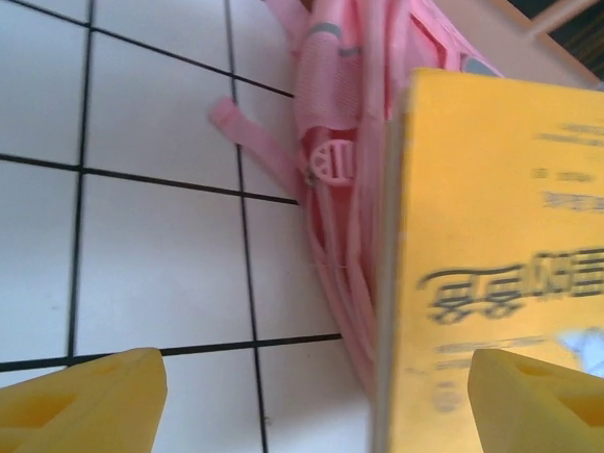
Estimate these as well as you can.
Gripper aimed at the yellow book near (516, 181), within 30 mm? no
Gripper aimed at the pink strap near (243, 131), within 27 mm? no
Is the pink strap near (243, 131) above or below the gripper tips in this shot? above
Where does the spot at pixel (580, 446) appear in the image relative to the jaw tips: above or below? below
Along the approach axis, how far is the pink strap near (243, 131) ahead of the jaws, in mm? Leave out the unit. 230
